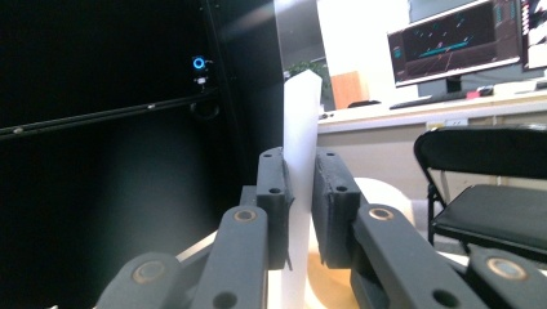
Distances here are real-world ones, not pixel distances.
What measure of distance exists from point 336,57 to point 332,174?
4465 mm

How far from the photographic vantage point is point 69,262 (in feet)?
4.040

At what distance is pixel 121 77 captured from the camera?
1438mm

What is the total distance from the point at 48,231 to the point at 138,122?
62.9 centimetres

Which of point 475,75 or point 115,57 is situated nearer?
point 115,57

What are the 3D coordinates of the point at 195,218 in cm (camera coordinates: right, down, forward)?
(-48.2, 39.9, 174.1)

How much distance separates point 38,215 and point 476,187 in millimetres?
1807

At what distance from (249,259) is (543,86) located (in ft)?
5.553

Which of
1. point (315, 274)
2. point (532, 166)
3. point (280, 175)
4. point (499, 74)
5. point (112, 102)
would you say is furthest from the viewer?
point (499, 74)

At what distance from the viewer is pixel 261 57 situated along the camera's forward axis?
1.658 metres

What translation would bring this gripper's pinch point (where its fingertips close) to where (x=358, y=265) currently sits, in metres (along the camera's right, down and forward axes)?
(0.014, 0.023, -0.038)

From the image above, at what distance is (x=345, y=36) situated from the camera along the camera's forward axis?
4.014m

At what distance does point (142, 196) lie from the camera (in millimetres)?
1496

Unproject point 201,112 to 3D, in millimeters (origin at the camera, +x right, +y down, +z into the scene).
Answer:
(-459, -269, 1812)

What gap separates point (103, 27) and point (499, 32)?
1.969 m

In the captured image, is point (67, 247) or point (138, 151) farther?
point (138, 151)

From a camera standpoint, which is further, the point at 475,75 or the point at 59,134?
the point at 475,75

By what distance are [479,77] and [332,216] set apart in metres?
1.979

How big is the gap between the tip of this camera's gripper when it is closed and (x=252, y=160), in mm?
1794

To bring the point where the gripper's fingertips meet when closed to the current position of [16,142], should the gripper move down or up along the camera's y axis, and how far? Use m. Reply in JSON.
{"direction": "up", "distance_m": 0.054}

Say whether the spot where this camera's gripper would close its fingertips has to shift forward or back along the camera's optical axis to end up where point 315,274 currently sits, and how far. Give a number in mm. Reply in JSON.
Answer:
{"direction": "forward", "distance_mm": 129}

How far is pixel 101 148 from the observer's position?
1346 mm

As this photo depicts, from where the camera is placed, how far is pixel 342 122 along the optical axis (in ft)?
5.660

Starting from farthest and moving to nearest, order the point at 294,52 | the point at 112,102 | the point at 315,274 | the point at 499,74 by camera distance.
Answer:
the point at 294,52
the point at 499,74
the point at 112,102
the point at 315,274

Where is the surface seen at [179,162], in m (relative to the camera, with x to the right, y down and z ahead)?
(-0.559, 0.053, 1.686)

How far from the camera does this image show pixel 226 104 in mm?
1830

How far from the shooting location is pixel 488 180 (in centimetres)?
128.7
